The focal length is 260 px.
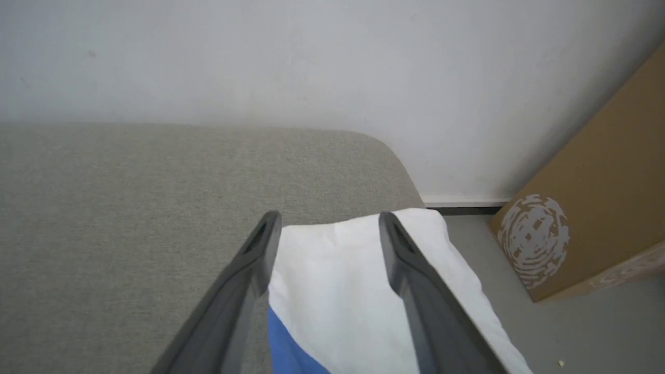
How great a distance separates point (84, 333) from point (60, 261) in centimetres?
7.0

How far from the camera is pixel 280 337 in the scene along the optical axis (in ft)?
0.544

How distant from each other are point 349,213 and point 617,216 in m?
0.540

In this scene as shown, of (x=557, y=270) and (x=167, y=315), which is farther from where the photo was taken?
(x=557, y=270)

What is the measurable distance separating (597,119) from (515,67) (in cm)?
21.2

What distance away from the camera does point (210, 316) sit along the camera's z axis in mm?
65

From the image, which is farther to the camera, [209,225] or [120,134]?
[120,134]

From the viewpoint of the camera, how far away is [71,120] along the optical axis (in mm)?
434

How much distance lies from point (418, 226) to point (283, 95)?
335 millimetres

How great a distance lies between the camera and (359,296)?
0.615 ft

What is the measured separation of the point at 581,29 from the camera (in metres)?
0.412

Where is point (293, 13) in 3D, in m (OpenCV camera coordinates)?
(-0.055, -0.246, 0.360)

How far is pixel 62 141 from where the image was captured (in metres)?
0.299

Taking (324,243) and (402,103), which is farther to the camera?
(402,103)

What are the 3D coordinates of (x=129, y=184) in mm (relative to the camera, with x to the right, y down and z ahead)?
(-212, -2, 263)

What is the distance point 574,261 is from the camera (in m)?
0.524

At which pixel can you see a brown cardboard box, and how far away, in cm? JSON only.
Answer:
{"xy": [598, 218], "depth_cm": 48.2}

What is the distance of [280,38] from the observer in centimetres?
38.2

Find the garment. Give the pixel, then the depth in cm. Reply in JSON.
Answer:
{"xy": [342, 290], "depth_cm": 19.1}
